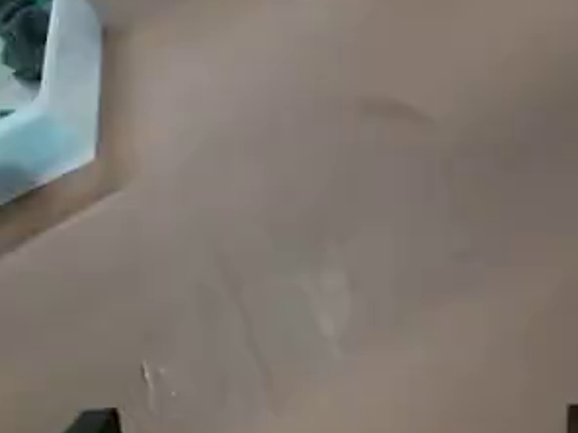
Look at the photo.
Question: From where this photo was taken, how far away is point [71, 418]? Tell me briefly.
Answer: Close to 665 mm.

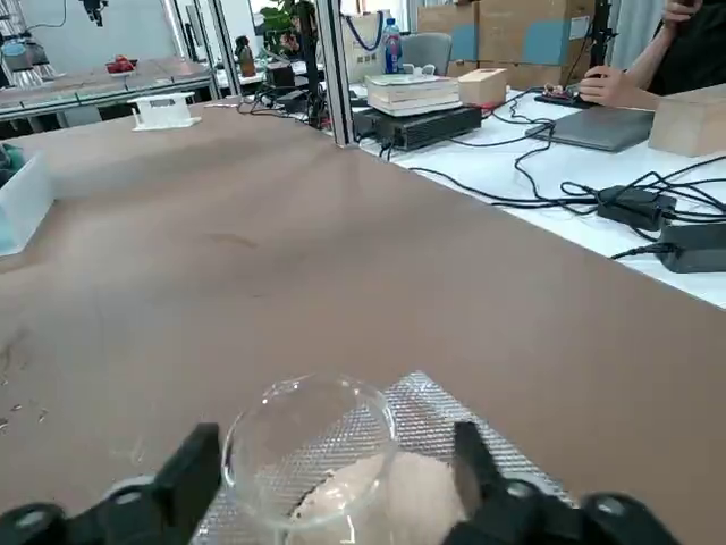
Question: From where this photo was taken, how far away is point [402, 165]? Tell me briefly.
Answer: Close to 913 mm.

